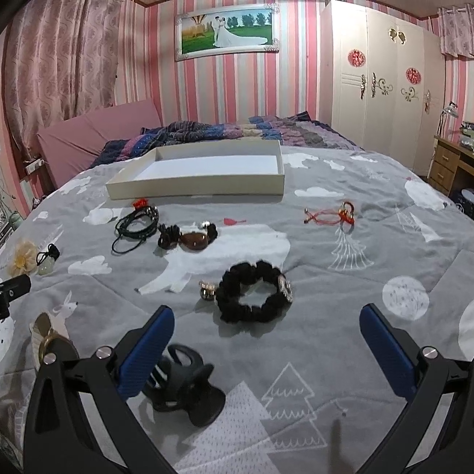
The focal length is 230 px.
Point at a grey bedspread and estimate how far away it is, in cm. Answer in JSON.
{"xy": [312, 404], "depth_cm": 11.5}
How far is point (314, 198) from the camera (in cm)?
33.7
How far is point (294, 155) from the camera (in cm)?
51.7
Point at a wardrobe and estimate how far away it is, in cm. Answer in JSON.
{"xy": [383, 65], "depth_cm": 166.6}
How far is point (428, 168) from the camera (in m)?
2.366
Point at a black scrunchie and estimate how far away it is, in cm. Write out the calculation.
Location: (245, 274)
Edges: (215, 296), (290, 288)
Size in pixels = √((290 − 215)² + (296 − 288)²) = 75 px
Actual size ≈ 6.4 cm
Depth = focal length × actual size ÷ size in pixels = 230 × 6.4 ÷ 75 = 19.6 cm
